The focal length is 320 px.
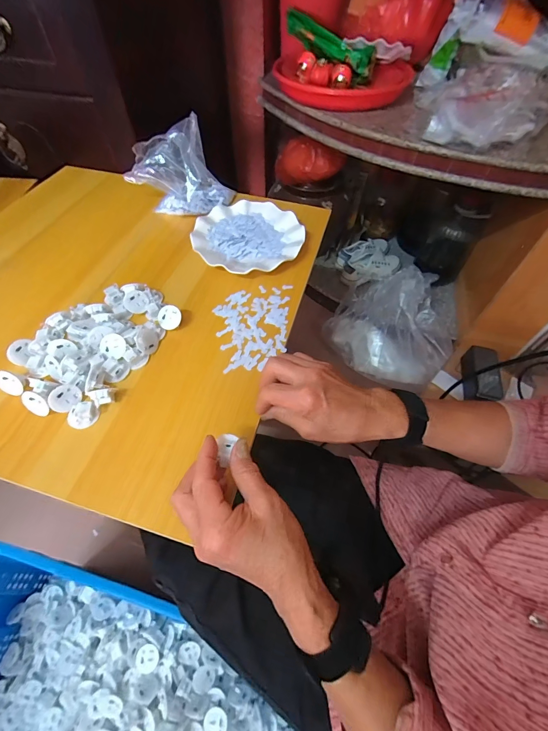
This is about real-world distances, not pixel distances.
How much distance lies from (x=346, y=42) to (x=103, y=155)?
2.110ft

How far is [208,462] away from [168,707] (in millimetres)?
450

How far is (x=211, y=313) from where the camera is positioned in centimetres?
46.5

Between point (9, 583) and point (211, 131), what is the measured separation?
49.85 inches

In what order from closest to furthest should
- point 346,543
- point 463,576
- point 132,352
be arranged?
1. point 463,576
2. point 132,352
3. point 346,543

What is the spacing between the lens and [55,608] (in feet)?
1.91

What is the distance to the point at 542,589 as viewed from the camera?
271mm

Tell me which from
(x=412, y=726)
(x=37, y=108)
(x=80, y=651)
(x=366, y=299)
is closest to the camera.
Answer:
(x=412, y=726)

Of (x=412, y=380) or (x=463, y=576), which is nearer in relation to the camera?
(x=463, y=576)

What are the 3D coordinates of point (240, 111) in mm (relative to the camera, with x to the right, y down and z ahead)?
(-106, -798, 991)

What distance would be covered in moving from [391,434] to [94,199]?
2.166ft

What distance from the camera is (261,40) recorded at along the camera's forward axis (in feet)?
2.83

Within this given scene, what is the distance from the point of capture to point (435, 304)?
115.1 centimetres

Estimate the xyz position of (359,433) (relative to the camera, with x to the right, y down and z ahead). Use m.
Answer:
(0.084, 0.066, 0.317)

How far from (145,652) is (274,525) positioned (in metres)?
0.43

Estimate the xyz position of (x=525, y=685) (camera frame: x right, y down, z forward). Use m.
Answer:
(0.181, 0.230, 0.239)

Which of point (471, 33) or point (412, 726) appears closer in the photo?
point (412, 726)

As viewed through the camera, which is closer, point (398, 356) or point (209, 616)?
point (209, 616)

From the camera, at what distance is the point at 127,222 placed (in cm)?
61.1

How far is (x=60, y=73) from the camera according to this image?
0.56 metres

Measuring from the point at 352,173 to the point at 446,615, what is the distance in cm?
128.7

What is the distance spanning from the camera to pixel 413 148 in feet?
2.26

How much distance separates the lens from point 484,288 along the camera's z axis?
3.564 feet
